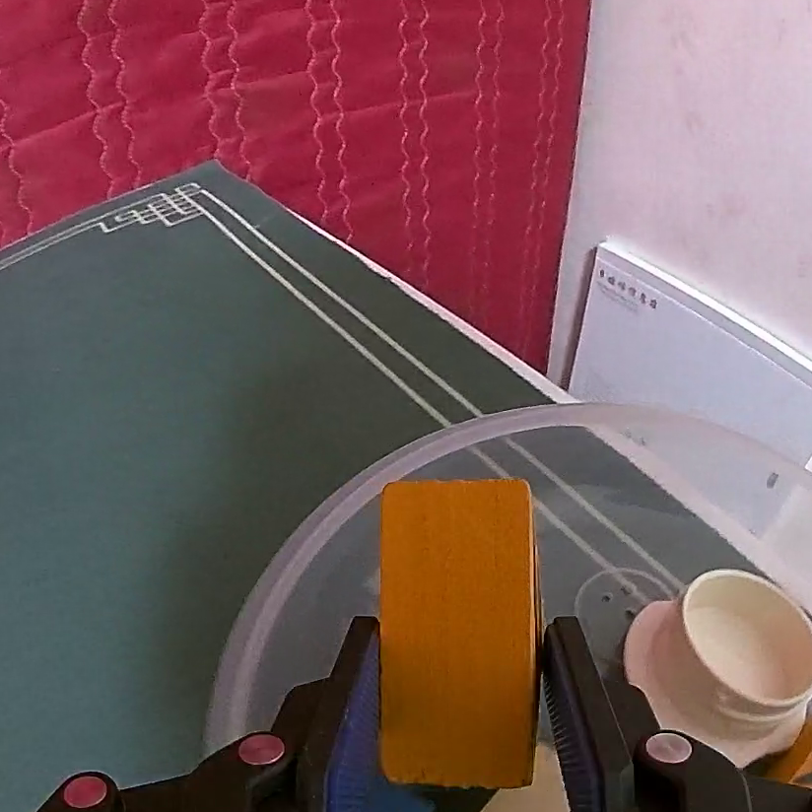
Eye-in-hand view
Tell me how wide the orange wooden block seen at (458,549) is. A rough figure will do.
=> 1 inch
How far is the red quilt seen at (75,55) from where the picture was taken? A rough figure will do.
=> 12 inches
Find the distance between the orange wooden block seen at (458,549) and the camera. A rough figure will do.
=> 4 inches
